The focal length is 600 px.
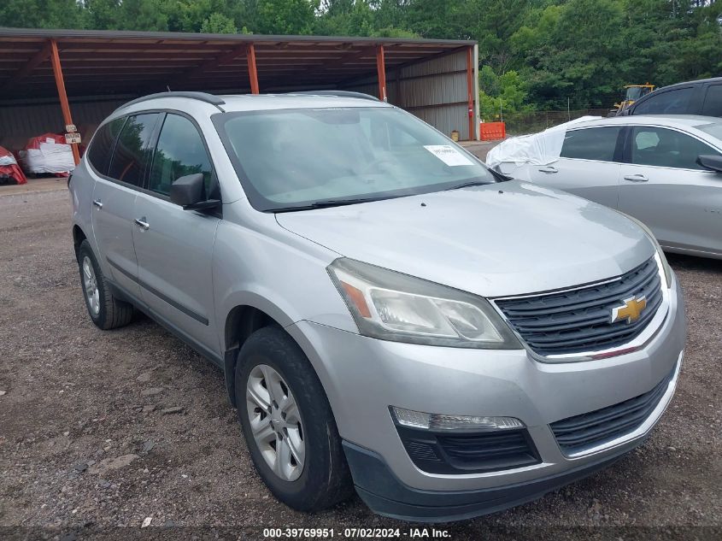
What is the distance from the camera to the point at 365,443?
2.05 meters

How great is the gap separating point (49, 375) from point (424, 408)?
323 cm

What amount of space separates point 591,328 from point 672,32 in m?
55.8

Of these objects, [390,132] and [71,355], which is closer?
[390,132]

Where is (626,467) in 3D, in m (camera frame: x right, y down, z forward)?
(1.19, 0.89, 2.68)

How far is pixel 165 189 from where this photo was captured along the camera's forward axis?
3.45 m

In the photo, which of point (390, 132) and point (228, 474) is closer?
point (228, 474)

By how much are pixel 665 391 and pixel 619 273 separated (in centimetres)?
60

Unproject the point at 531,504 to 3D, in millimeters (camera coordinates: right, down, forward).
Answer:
(715, 980, 2490)

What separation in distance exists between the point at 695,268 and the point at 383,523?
177 inches

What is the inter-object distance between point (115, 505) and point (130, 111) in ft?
9.16

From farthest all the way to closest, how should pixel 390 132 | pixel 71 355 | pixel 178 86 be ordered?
pixel 178 86, pixel 71 355, pixel 390 132

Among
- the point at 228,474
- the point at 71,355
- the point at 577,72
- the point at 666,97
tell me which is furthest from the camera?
the point at 577,72

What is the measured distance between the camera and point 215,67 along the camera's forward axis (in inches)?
976

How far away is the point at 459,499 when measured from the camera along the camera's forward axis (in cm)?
198

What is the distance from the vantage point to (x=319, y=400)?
85.0 inches

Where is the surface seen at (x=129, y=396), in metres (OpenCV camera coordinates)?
(-1.45, 0.79, 3.72)

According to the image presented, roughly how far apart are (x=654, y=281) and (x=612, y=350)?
21.9 inches

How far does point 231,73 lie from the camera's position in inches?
1083

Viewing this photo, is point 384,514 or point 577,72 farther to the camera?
point 577,72

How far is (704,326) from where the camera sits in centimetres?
423

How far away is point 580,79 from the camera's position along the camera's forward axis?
4962cm

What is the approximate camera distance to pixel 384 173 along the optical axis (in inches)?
124
